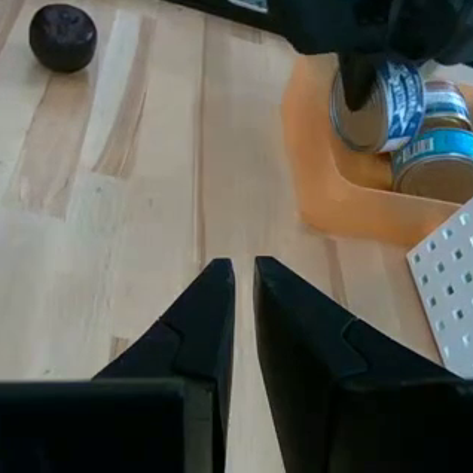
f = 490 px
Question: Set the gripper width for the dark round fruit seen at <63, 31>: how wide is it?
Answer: I'd say 5.3 cm.

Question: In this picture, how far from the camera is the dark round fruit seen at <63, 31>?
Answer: Estimated at 39.8 cm.

